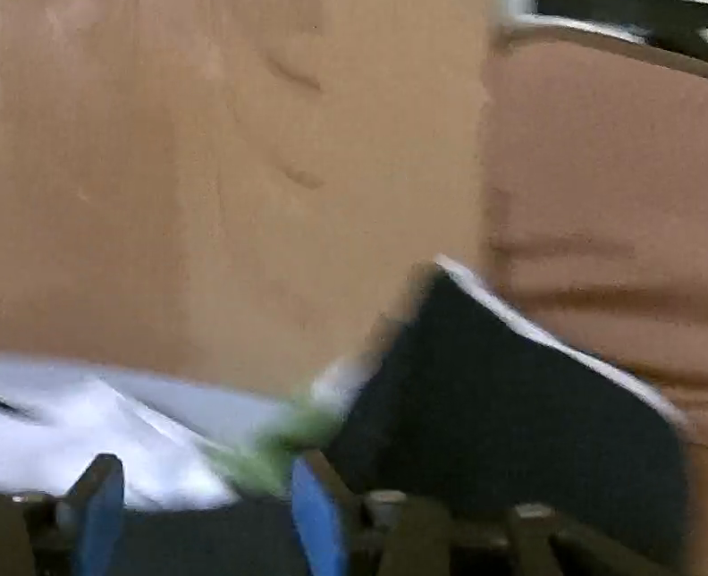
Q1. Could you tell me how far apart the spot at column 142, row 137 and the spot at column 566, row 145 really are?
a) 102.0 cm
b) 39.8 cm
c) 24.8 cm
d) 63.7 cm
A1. c)

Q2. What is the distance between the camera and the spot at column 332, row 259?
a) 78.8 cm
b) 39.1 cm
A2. b)

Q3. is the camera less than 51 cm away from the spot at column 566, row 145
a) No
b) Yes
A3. b)

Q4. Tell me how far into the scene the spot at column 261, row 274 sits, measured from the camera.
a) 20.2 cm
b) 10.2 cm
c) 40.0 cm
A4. c)

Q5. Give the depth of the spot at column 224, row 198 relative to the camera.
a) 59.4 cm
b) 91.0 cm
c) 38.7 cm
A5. c)

